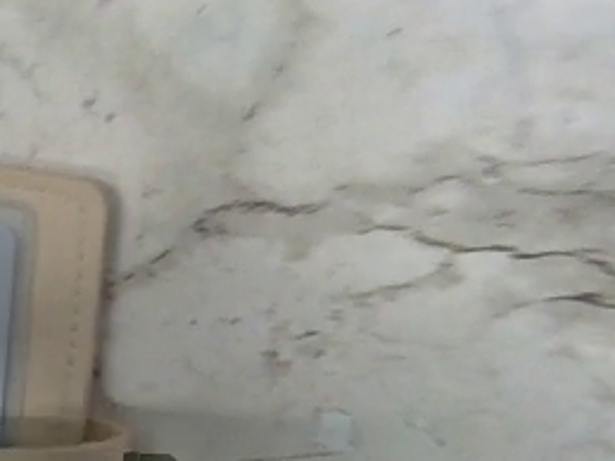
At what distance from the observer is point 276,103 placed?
160 millimetres

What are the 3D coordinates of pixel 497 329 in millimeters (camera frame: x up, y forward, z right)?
(-15, 164, 27)

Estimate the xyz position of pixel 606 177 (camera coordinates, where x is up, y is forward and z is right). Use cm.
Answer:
(0.7, 15.8, 4.0)

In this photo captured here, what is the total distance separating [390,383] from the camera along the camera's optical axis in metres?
0.17

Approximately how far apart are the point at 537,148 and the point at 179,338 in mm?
60

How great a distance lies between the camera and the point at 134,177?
0.538ft

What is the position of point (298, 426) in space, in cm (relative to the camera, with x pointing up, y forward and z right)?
(-3.2, 17.0, -0.2)

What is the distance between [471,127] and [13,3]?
72 mm

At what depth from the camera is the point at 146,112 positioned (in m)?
0.16

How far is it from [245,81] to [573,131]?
0.05 metres

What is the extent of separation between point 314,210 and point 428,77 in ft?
0.08

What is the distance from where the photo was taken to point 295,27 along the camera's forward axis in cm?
15.7

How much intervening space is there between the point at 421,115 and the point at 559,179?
0.069 ft

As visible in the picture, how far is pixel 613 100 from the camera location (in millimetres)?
156

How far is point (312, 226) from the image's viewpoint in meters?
0.16

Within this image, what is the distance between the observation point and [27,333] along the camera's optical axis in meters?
0.17

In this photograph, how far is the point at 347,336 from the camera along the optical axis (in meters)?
0.17
